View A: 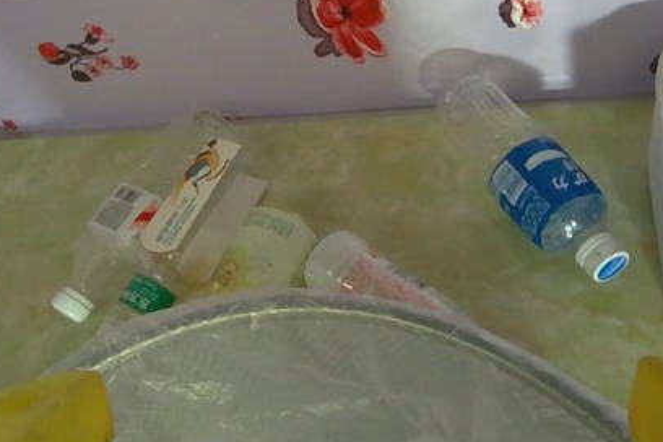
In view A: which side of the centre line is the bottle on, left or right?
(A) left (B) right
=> B
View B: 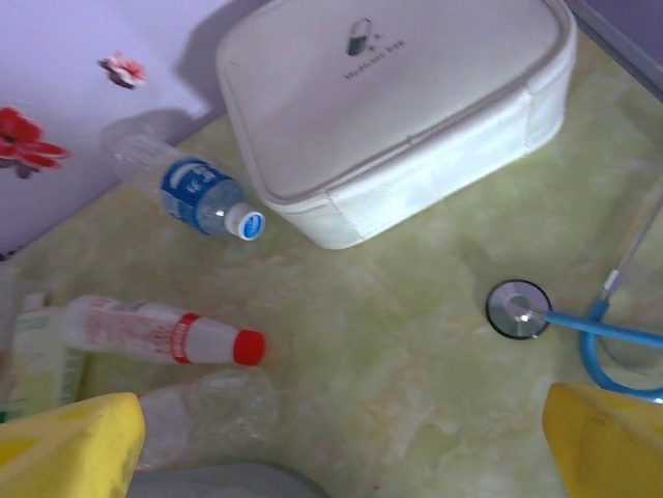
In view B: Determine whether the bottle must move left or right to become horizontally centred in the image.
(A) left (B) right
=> B
